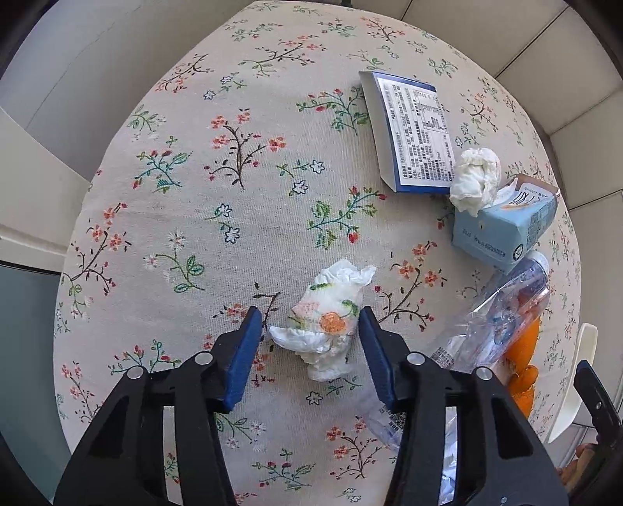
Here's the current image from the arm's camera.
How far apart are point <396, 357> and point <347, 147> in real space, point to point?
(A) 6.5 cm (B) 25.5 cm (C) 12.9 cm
C
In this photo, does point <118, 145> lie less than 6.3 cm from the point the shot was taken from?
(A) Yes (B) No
B
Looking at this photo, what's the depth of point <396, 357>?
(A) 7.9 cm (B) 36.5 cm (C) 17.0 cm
A
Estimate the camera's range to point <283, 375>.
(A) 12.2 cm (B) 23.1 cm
A
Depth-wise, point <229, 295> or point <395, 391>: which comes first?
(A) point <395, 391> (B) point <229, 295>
A
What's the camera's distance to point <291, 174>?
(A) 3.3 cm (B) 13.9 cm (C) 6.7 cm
B
